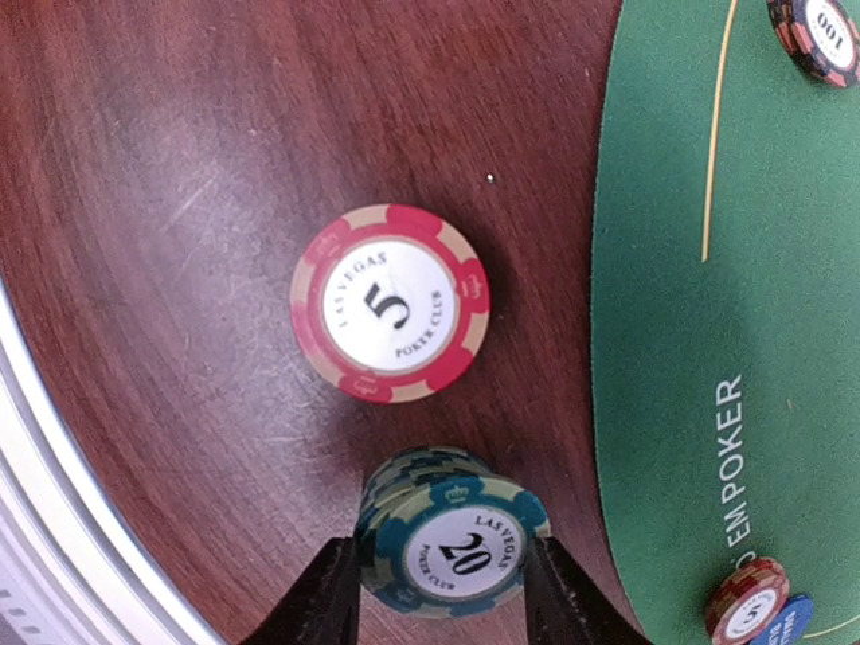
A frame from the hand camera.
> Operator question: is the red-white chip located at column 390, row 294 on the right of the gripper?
No.
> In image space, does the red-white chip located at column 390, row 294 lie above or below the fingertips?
Above.
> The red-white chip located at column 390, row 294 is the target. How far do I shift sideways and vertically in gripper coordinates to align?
Left: 0.01 metres, up: 0.06 metres.
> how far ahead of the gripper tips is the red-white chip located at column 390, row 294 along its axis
Roughly 0.02 metres.
